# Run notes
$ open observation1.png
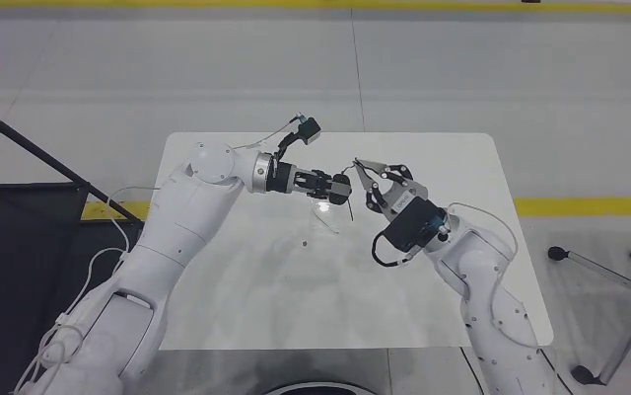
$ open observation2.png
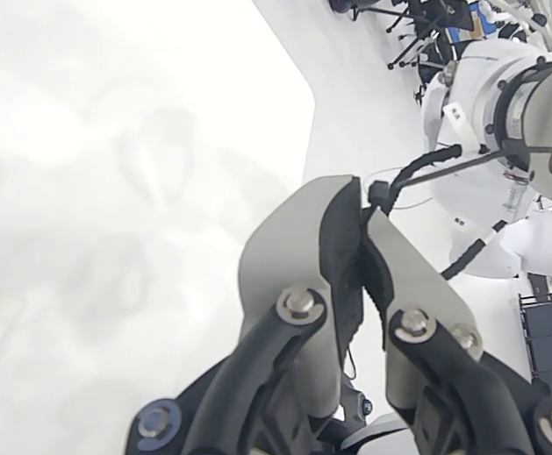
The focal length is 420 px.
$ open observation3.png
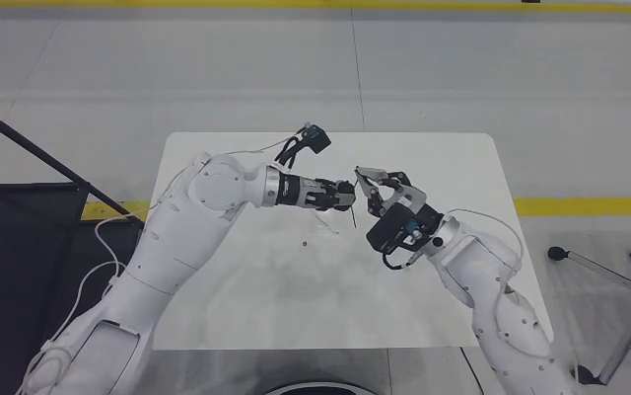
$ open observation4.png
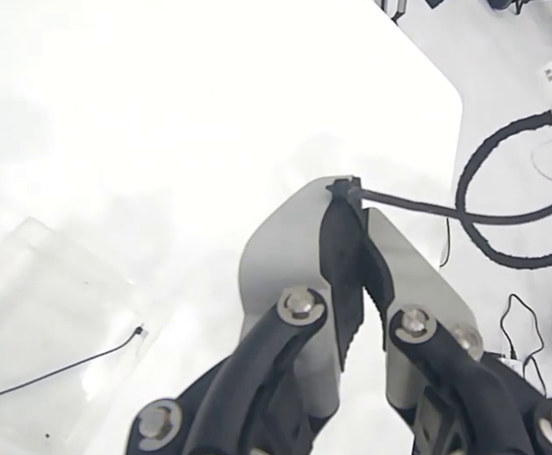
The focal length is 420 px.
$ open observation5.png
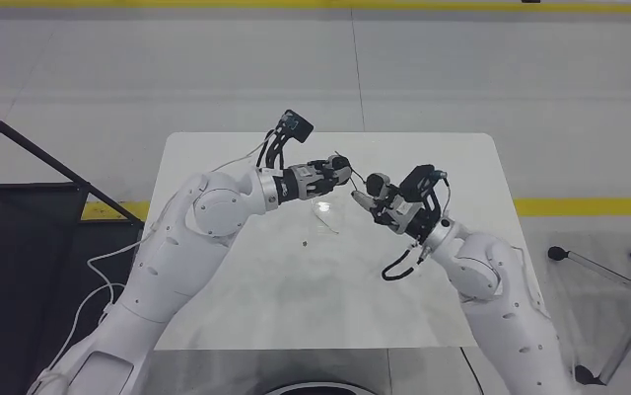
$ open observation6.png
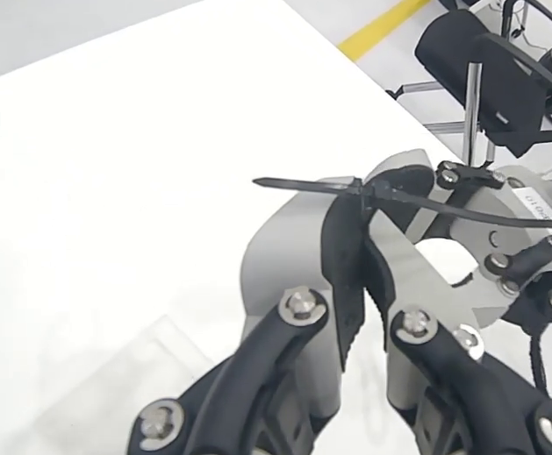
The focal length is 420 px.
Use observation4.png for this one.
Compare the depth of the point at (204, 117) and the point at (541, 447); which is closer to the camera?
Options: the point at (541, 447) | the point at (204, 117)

the point at (541, 447)

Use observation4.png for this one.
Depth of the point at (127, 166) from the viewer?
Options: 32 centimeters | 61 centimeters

32 centimeters

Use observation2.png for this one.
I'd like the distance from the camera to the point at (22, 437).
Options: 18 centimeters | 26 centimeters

26 centimeters

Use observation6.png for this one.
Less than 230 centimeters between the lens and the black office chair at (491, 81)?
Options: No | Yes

Yes

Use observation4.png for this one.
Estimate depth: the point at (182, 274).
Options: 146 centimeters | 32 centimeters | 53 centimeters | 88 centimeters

32 centimeters

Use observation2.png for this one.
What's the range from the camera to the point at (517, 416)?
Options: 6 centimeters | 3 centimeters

6 centimeters

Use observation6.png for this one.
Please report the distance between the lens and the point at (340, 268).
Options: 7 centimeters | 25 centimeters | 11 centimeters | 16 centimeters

11 centimeters

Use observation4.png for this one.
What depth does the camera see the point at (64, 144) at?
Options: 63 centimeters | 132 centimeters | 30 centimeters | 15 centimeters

30 centimeters

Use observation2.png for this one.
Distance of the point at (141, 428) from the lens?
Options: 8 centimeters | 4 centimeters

8 centimeters

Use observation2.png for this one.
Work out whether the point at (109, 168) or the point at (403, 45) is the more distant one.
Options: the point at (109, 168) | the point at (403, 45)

the point at (403, 45)

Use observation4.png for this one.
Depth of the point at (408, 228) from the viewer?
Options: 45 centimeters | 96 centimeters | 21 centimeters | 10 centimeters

45 centimeters

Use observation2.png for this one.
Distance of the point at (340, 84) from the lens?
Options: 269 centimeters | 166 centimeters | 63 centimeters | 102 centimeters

269 centimeters

